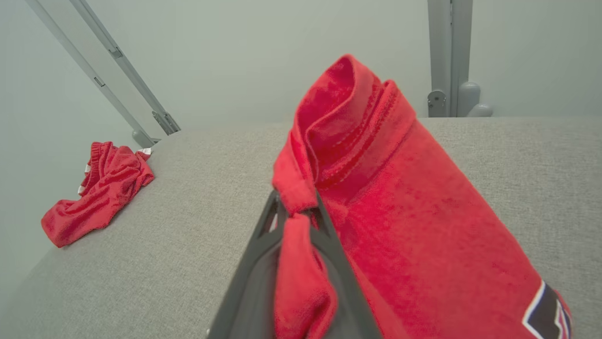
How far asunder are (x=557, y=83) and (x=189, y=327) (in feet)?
2.338

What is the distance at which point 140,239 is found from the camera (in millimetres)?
379

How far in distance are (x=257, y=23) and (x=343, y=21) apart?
216 millimetres

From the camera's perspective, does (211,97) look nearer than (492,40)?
No

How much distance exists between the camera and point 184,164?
491 mm

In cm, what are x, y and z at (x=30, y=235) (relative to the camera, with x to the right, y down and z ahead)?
(-80.2, 19.7, 77.0)

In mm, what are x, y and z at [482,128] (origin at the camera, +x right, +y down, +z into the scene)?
(212, -48, 344)

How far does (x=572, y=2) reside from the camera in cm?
44.8

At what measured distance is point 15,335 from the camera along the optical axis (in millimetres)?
355

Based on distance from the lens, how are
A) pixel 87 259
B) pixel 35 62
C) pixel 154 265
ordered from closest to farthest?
1. pixel 154 265
2. pixel 87 259
3. pixel 35 62

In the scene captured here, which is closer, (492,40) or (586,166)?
(586,166)

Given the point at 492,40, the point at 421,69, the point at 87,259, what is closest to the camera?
the point at 87,259

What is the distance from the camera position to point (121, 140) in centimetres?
101.1

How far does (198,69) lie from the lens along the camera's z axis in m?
0.887

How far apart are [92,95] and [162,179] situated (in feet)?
2.311

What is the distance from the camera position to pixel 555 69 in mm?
525

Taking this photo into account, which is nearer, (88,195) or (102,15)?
(88,195)

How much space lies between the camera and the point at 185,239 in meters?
0.346

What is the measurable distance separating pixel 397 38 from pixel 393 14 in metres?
0.047

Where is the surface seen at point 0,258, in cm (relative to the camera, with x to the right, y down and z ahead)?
(-83.5, 24.7, 70.4)

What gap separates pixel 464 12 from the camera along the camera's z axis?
52.0cm

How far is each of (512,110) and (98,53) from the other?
122.6cm

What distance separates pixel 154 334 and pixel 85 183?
396 mm
